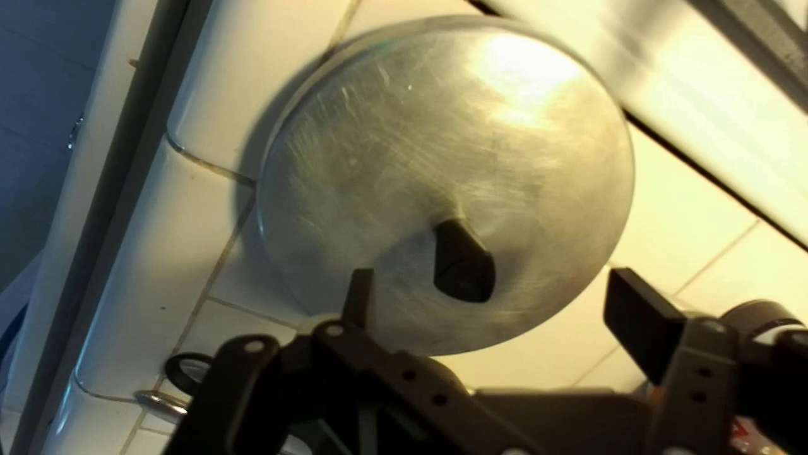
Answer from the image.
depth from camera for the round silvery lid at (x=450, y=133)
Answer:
165 mm
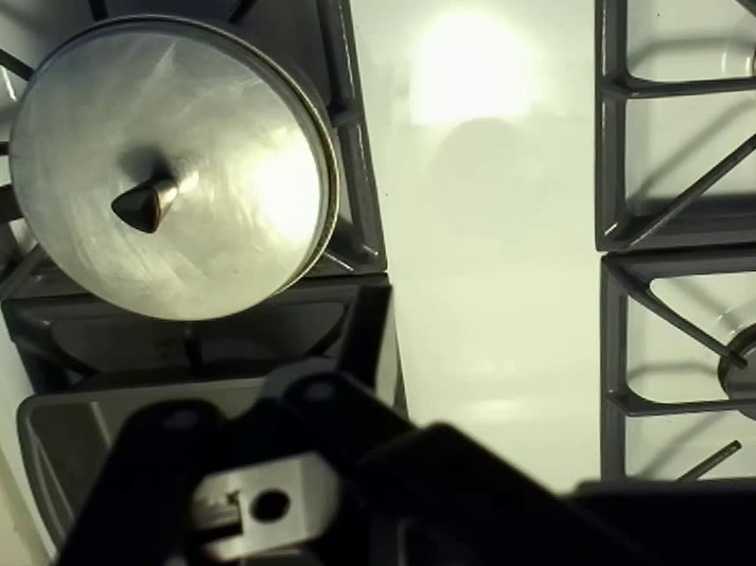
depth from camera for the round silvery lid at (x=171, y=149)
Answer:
376 mm
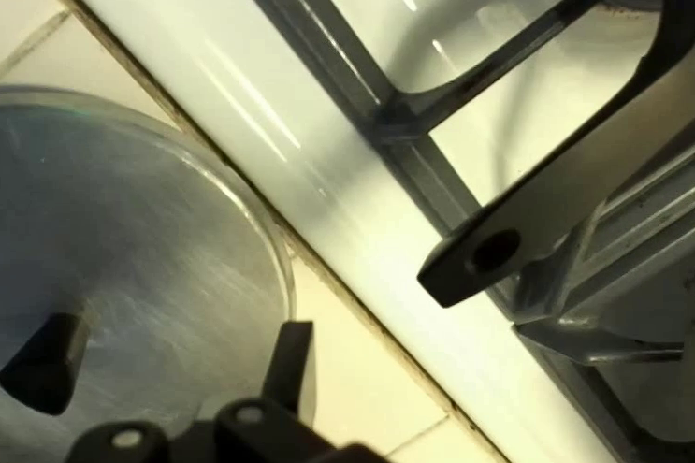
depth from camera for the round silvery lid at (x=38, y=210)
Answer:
217 mm
